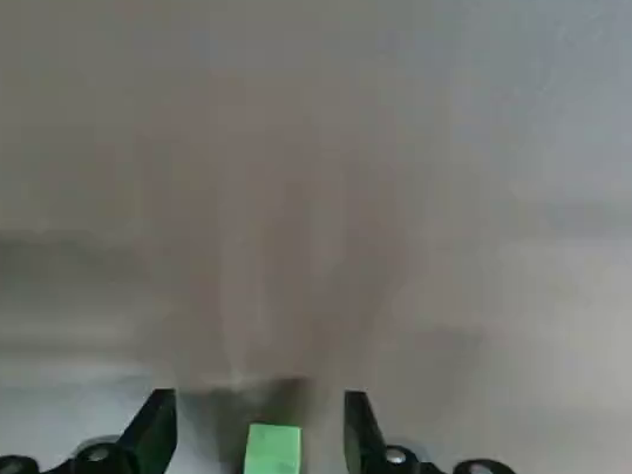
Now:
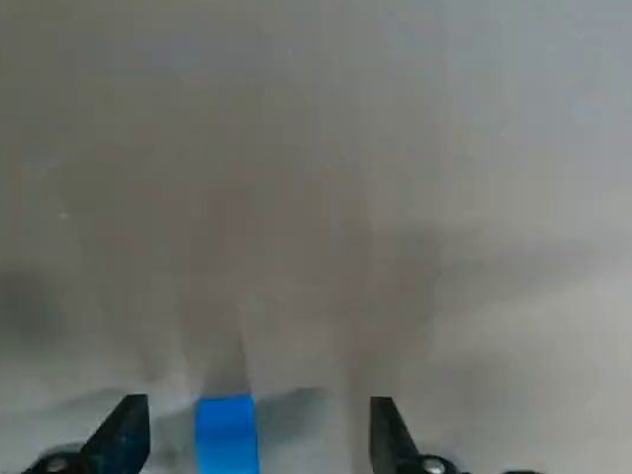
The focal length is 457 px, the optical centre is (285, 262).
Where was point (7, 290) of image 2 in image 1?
[58, 335]
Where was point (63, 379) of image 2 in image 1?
[93, 414]
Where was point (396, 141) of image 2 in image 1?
[407, 255]
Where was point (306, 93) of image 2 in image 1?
[331, 208]
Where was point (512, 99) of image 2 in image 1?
[517, 231]
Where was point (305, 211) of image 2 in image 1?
[319, 304]
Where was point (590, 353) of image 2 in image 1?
[574, 462]
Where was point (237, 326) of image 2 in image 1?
[247, 392]
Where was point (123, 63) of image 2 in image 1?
[179, 169]
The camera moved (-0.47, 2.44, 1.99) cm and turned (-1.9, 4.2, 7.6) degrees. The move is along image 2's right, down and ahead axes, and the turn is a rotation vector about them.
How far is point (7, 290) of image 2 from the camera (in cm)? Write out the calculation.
Match in image 1: (58, 335)
Lens distortion: small
With the camera's turn undone = (58, 335) rotated by (1.9, -4.2, -7.6) degrees = (27, 355)
Parallax in y = 355 - 290 = 65 px
Pixels from centre = 355 - 262 = 93 px
Depth = (focal length * move down - pixels from centre * move ahead) / parallax = (457 * 2.44 - 93 * 1.99) / 65 = (1115.08 - 185.07) / 65 = 930.01 / 65 = 14.3 cm
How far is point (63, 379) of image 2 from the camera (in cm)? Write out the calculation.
Match in image 1: (93, 414)
Lens distortion: small
With the camera's turn undone = (93, 414) rotated by (1.9, -4.2, -7.6) degrees = (76, 429)
Parallax in y = 429 - 379 = 50 px
Pixels from centre = 429 - 262 = 167 px
Depth = (focal length * move down - pixels from centre * move ahead) / parallax = (457 * 2.44 - 167 * 1.99) / 50 = (1115.08 - 332.33) / 50 = 782.75 / 50 = 15.7 cm
